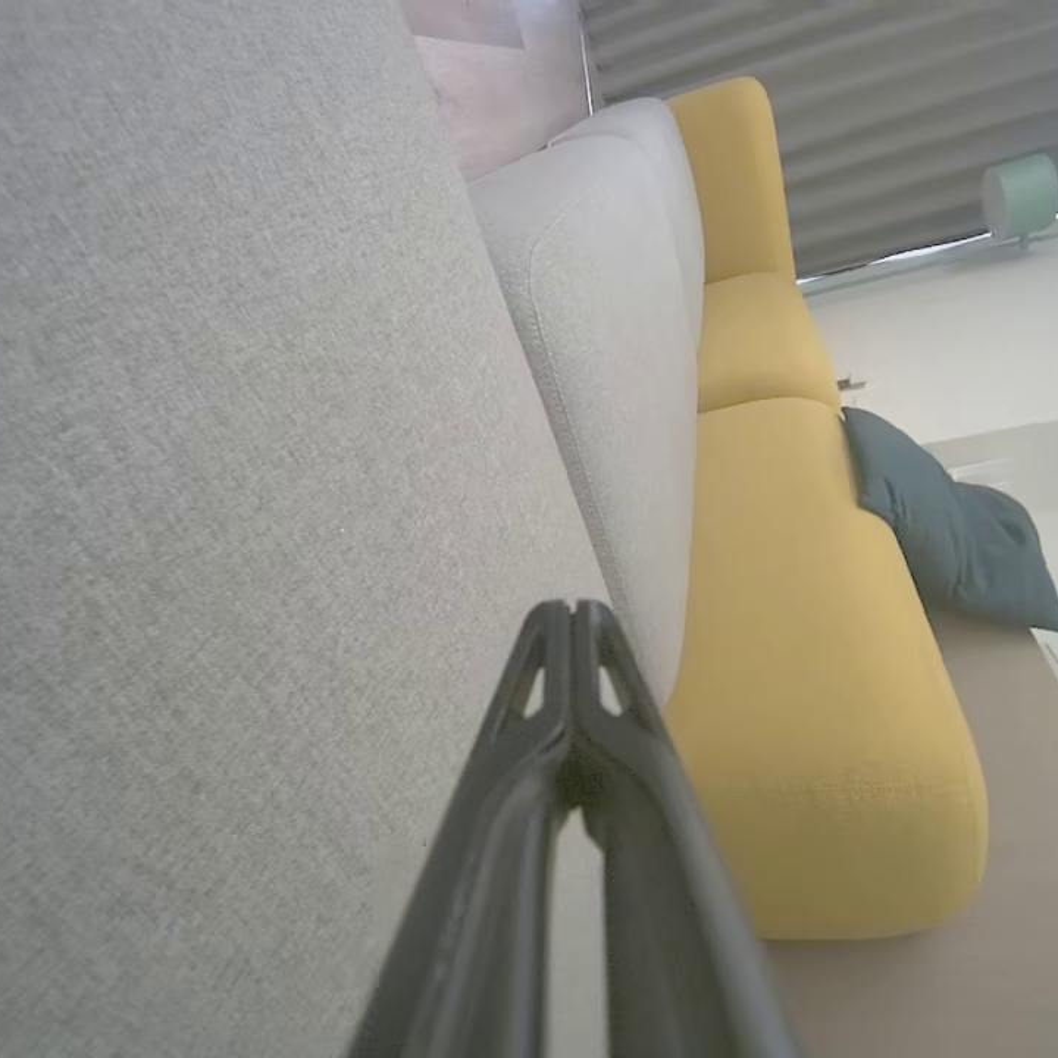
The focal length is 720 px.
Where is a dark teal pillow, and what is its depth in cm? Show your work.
Position in the image: (957, 531)
Endpoints: (886, 421), (1023, 630)
Apparent span = √((1023 − 886)² + (630 − 421)²) = 250 px
True span ≈ 46.2 cm
Depth = focal length × true span / apparent span = 720 × 46.2 / 250 = 133.1 cm
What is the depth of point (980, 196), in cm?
299.7
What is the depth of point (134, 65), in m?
0.17
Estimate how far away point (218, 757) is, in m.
0.16
